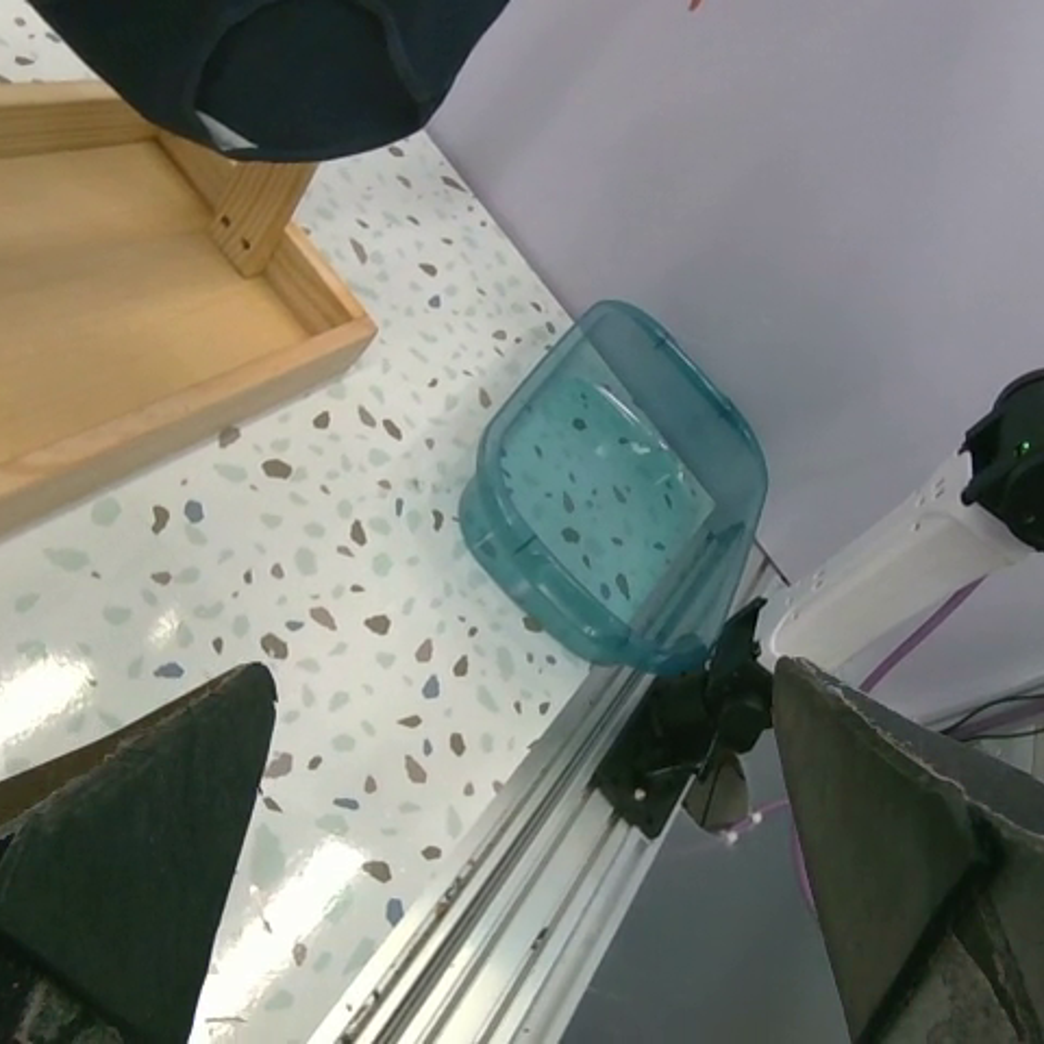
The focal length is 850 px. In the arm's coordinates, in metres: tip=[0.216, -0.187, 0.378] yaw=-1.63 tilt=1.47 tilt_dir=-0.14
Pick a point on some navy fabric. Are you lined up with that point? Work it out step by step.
Navy fabric: at (307, 77)
Going straight down, the gripper lands at: (55, 942)
Offset right in the picture ≈ -0.044 m (measured parallel to the ground, though from here the point appears right of the landing spot)
Offset up in the picture ≈ 0.368 m
Picture right, in the arm's axes = (cos(yaw), sin(yaw)) = (cos(-1.63), sin(-1.63)) = (-0.059, -0.998)
Picture up, in the arm's axes = (-sin(yaw), cos(yaw)) = (0.998, -0.059)
Move = offset right · picture right + offset up · picture up = -0.044 · (-0.059, -0.998) + 0.368 · (0.998, -0.059) = (0.370, 0.022) m
Goal = tip + move = (0.216, -0.187) + (0.370, 0.022) = (0.586, -0.165) m
Distance to move = √(0.370² + 0.022²) = 0.371 m
Lined up (within 0.02 m)? 0.371 ≥ 0.02, so no
